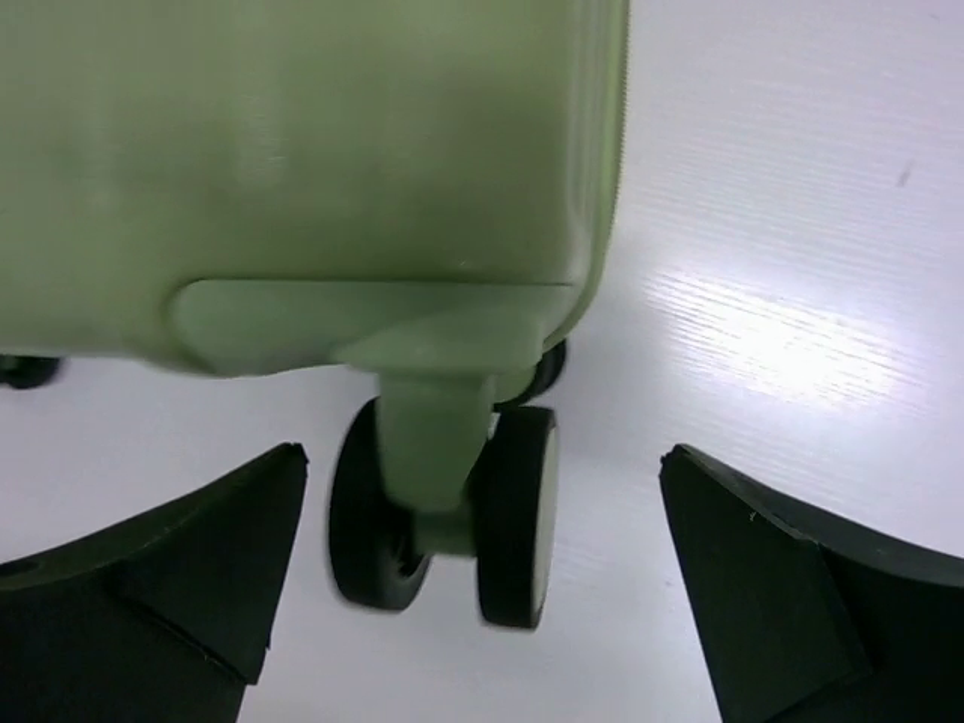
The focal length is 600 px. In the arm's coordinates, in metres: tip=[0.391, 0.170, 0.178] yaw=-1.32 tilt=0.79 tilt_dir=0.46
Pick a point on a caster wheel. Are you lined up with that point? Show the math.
Caster wheel: pixel (514, 488)
Spot straight below the gripper: (481, 454)
Error right in the image ≈ 0.010 m
Error up in the image ≈ -0.004 m
Image right, in the arm's axes = (cos(yaw), sin(yaw)) = (cos(-1.32), sin(-1.32)) = (0.248, -0.969)
Image up, in the arm's axes = (-sin(yaw), cos(yaw)) = (0.969, 0.248)
Move = error right · image right + error up · image up = 0.010 · (0.248, -0.969) + (-0.004) · (0.969, 0.248) = (-0.001, -0.011) m
New position = tip + move = (0.391, 0.170) + (-0.001, -0.011) = (0.390, 0.159) m
Length of the move = √((-0.001)² + (-0.011)²) = 0.011 m
Lined up (within 0.02 m)? 0.011 < 0.02, so yes
